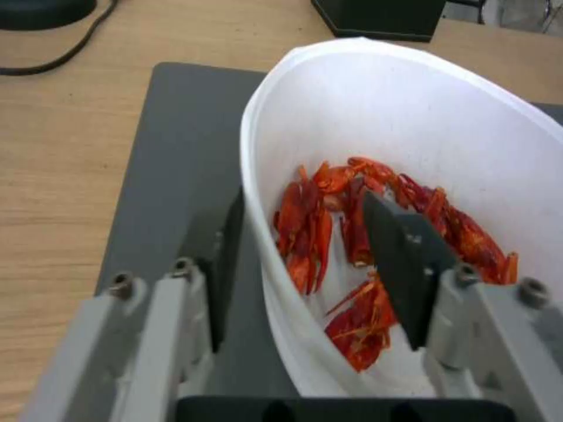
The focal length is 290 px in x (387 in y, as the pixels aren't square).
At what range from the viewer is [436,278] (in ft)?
0.28

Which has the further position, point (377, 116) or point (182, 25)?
point (182, 25)

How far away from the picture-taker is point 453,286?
0.266ft

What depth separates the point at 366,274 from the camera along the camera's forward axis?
203 millimetres

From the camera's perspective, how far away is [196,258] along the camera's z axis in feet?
0.29

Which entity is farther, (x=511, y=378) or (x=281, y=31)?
(x=281, y=31)

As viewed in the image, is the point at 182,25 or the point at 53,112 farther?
the point at 182,25

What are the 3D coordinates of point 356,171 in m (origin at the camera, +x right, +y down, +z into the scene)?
(0.062, -0.026, 0.237)

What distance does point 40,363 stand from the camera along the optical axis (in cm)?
16.6

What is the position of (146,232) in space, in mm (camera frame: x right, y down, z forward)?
(-105, 12, 221)

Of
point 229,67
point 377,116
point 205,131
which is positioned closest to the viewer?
point 377,116

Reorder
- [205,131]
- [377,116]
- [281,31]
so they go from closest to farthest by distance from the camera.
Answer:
1. [377,116]
2. [205,131]
3. [281,31]

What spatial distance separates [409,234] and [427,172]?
0.16 meters

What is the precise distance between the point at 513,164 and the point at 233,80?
11.40 inches

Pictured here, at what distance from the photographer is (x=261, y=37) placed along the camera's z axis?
436 millimetres

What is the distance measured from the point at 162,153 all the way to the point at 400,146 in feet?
0.70

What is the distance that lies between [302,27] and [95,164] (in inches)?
14.45

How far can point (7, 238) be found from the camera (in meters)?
0.20

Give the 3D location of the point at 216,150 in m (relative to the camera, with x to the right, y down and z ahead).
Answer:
(-0.064, -0.046, 0.280)

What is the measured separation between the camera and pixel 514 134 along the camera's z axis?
20.6 centimetres

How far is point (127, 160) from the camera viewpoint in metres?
0.26

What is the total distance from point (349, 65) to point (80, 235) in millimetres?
224

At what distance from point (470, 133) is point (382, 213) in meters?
0.16
